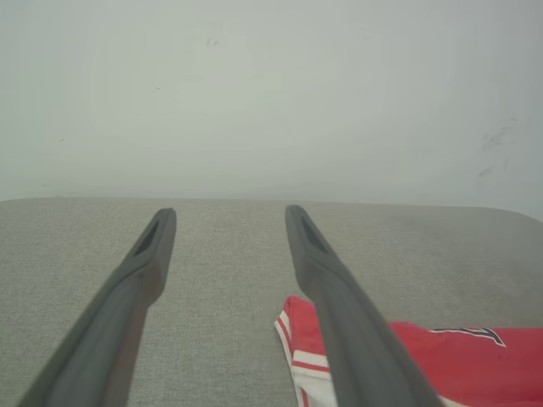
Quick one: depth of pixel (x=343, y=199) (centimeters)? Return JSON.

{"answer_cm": 76.2}

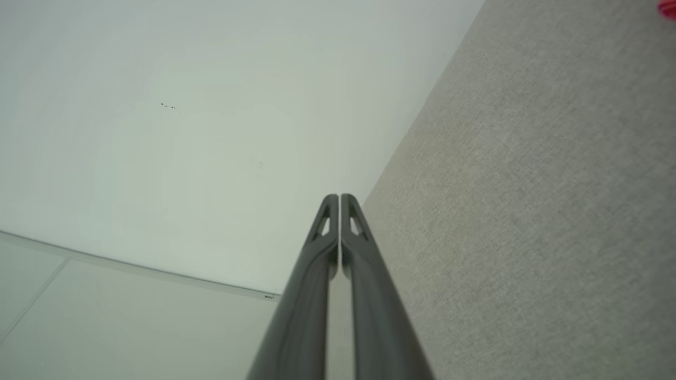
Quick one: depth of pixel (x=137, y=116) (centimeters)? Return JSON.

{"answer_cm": 60.8}

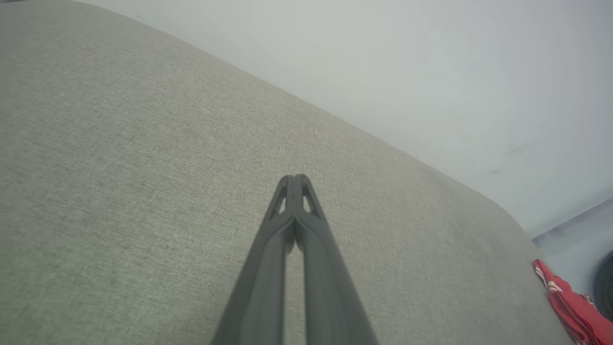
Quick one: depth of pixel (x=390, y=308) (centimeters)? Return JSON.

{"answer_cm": 21.6}

